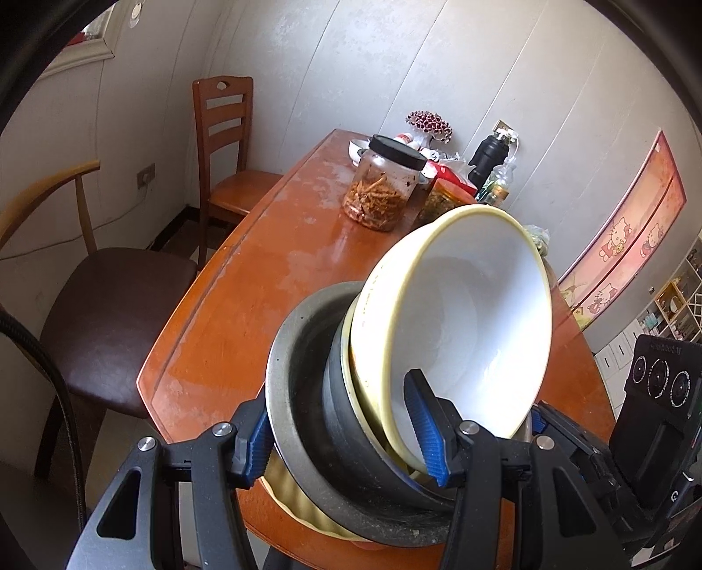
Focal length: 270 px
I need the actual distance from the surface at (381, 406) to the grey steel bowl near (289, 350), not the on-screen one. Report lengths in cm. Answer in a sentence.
Between the surface at (381, 406) and the grey steel bowl near (289, 350), the distance is 4.4 cm.
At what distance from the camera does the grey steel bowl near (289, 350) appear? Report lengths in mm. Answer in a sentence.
In this image, the depth of the grey steel bowl near (289, 350) is roughly 106 mm.
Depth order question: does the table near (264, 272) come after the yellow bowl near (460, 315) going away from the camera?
yep
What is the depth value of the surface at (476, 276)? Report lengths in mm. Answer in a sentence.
The surface at (476, 276) sits 132 mm from the camera.
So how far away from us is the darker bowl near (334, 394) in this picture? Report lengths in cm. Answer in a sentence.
The distance between the lens and the darker bowl near (334, 394) is 9.8 cm.
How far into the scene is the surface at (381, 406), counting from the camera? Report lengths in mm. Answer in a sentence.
From the lens, the surface at (381, 406) is about 84 mm away.
